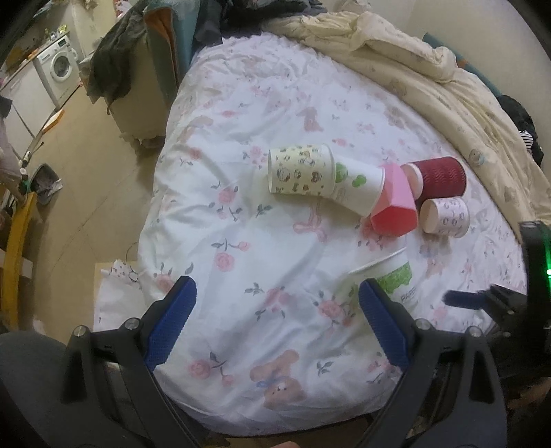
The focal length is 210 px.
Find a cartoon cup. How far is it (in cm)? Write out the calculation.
Pixel: (301, 168)
Endpoints: (268, 170), (334, 170)
Size in pixels = 334 - 268 = 66 px
Real size ≈ 7.4 cm
Distance = focal length * real size / size in pixels = 210 * 7.4 / 66 = 23.5 cm
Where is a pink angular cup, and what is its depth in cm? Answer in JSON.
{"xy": [395, 212], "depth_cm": 22.9}
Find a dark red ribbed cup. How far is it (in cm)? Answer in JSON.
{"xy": [444, 177], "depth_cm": 25.5}
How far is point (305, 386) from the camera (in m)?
0.162
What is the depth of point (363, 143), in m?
0.342
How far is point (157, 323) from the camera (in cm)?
7.0
